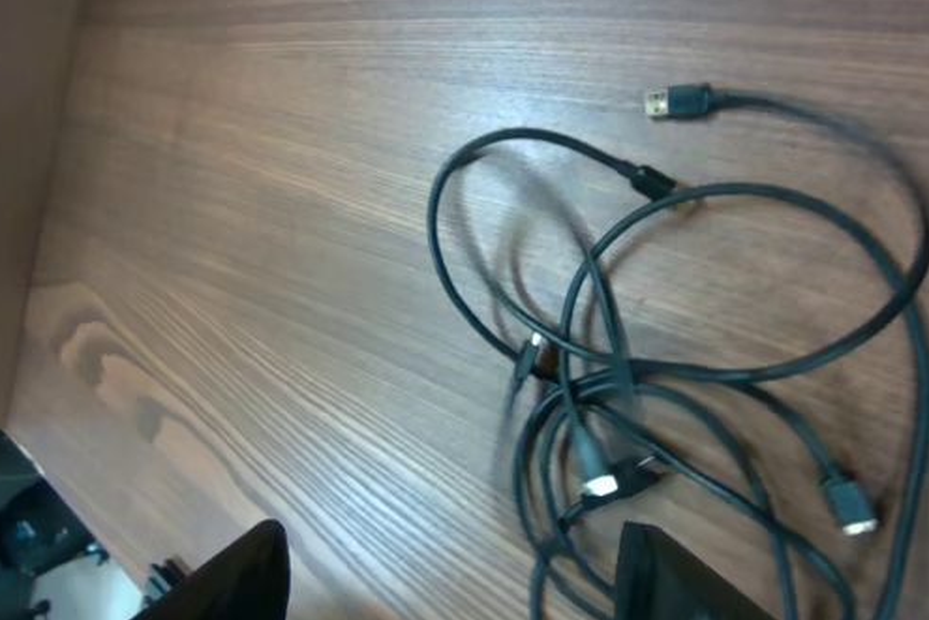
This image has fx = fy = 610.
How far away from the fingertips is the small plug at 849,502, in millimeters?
About 233 mm.
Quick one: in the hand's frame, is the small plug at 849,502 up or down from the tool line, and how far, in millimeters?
Down: 102 mm.
